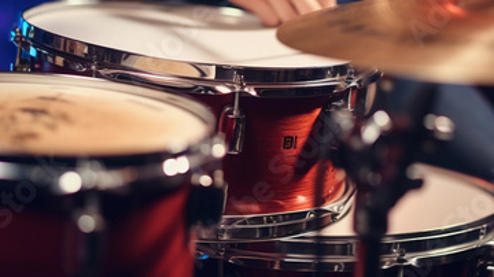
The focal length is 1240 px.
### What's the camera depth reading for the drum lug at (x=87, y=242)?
That's 0.97 m.

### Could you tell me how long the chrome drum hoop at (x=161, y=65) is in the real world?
That's around 0.33 m.

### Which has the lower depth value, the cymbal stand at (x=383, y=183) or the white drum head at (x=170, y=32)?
The cymbal stand sits closer.

